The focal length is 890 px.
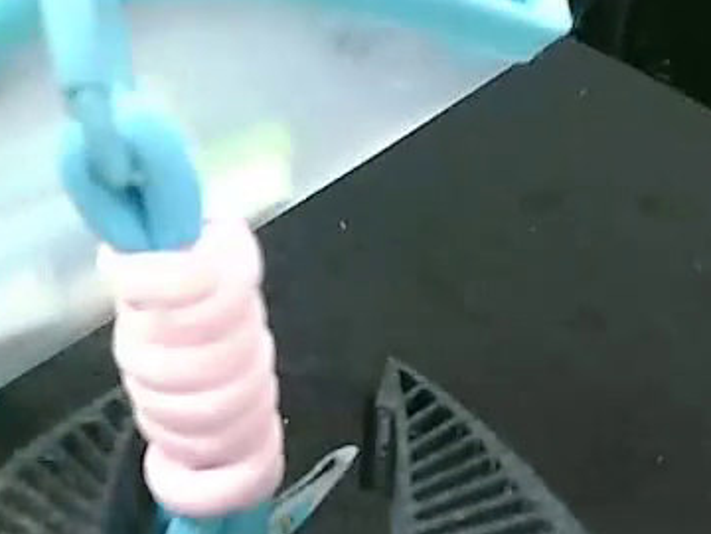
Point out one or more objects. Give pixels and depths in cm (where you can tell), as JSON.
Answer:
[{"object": "blue cord", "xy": [113, 161]}, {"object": "pink coil", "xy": [198, 366], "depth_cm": 10.9}]

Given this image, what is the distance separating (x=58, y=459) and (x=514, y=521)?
0.179 ft

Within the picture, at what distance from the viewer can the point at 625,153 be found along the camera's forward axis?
0.40 meters

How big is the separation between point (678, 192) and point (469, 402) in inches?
5.78

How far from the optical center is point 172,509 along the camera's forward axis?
110 millimetres

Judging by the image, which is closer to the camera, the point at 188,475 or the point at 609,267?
the point at 188,475

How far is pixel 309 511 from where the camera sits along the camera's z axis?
273 millimetres

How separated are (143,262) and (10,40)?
0.04 metres

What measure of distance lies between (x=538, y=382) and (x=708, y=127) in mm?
170

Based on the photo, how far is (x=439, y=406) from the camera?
12.9 centimetres

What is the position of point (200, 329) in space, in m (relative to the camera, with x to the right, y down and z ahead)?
(-0.019, 0.008, 0.109)

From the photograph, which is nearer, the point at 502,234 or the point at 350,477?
the point at 350,477

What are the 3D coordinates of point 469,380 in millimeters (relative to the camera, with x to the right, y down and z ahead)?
(38, 39, 313)

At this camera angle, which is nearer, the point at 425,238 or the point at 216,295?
the point at 216,295

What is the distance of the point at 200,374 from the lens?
109 mm

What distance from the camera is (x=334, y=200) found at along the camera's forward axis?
13.64 inches

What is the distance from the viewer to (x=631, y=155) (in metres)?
0.40

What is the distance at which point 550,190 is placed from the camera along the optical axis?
37.5 cm
